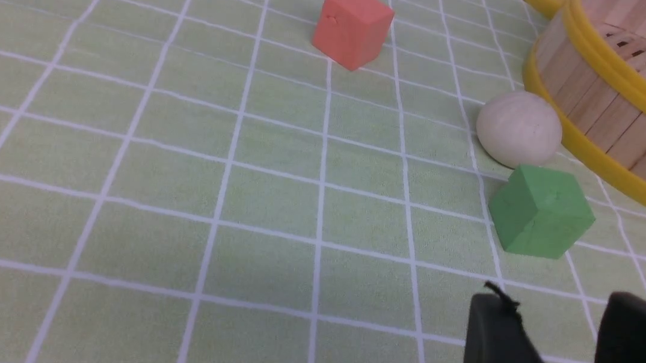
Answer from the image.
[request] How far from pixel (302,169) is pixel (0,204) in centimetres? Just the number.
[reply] 13.5
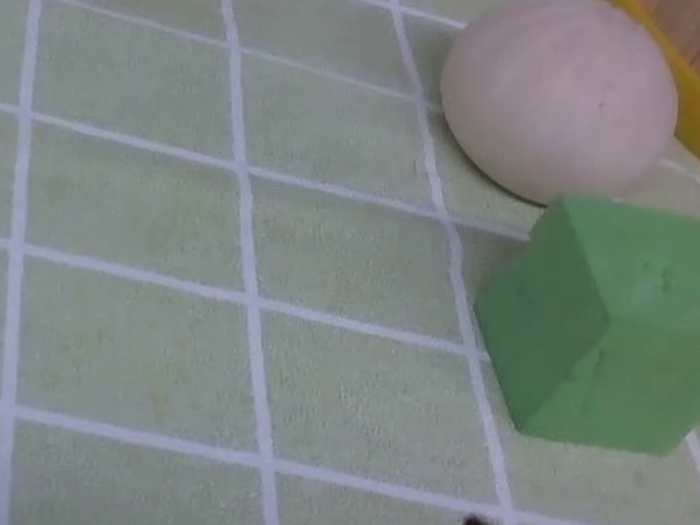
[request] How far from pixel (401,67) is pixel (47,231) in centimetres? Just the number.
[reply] 12.2
